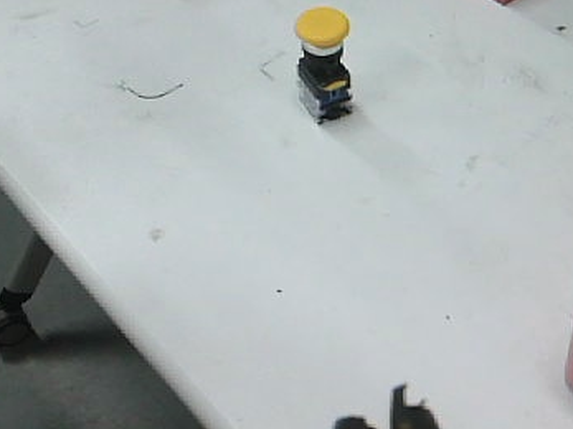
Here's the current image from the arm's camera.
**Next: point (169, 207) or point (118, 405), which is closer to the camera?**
Point (169, 207).

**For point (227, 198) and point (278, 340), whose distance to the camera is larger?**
Point (227, 198).

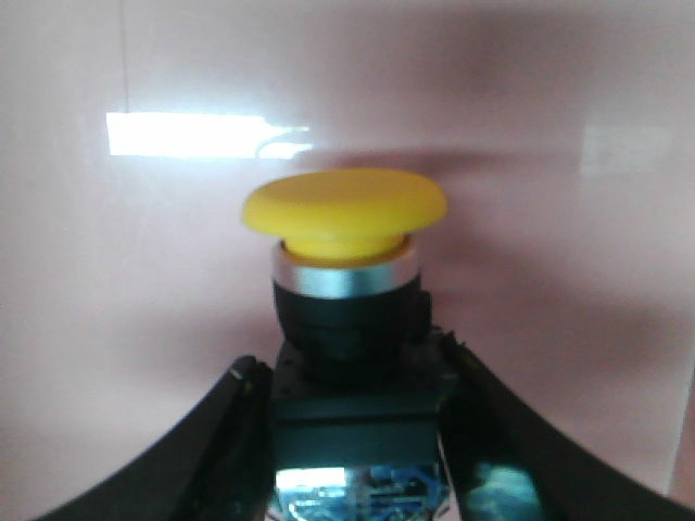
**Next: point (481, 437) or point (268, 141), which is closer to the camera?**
Point (481, 437).

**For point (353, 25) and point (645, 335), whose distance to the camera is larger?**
Point (645, 335).

